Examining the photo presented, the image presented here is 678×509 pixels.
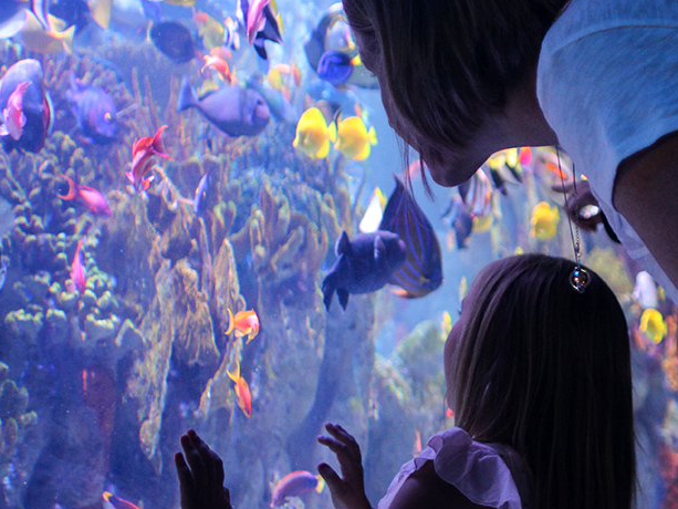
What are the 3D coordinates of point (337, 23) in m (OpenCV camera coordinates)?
(0.01, -1.66, 5.17)

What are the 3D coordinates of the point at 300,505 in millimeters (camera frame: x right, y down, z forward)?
(-356, 2456, 7026)

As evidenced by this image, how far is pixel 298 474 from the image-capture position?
18.1 feet

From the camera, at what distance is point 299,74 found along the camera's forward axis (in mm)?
10122

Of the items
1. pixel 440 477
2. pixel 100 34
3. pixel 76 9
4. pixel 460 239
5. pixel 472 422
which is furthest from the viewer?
pixel 100 34

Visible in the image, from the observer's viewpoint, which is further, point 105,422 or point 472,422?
point 105,422

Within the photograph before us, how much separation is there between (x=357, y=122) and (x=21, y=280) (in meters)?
3.08

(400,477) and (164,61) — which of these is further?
(164,61)

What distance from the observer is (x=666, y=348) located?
550 centimetres

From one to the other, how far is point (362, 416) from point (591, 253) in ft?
10.7

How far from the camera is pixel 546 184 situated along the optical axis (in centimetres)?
680

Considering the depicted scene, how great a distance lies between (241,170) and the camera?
25.5ft

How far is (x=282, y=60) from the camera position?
16.7 metres

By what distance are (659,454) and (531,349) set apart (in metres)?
4.32

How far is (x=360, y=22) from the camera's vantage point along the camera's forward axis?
123 cm

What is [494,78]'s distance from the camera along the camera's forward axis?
100cm

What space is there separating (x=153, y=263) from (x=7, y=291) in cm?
117

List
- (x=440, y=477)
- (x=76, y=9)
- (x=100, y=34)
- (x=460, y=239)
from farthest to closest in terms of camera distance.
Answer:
(x=100, y=34) → (x=76, y=9) → (x=460, y=239) → (x=440, y=477)

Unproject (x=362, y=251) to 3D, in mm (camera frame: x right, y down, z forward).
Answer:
(149, -16, 4220)

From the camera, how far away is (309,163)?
8266 millimetres

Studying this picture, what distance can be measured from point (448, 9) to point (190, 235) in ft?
19.8

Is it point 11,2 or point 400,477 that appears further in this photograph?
point 11,2

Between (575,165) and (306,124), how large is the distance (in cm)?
597
